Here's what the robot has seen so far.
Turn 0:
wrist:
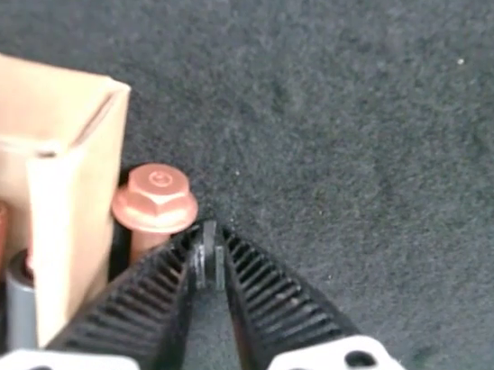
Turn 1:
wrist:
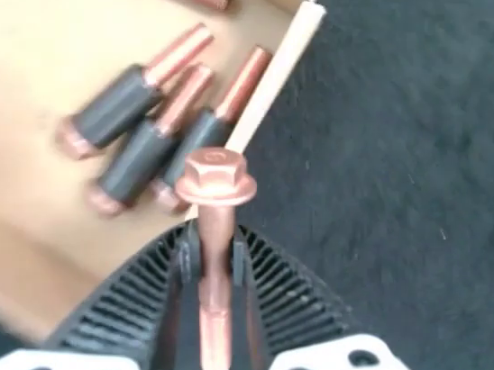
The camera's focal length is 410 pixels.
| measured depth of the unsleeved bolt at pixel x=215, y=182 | 12 centimeters |
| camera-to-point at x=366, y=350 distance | 8 centimeters |
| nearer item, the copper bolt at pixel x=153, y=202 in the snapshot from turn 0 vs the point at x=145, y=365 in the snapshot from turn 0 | the point at x=145, y=365 in the snapshot from turn 0 |
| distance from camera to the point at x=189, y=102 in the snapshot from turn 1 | 17 centimeters |
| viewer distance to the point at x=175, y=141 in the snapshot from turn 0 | 15 centimeters |
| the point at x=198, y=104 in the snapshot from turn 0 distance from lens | 15 centimeters |
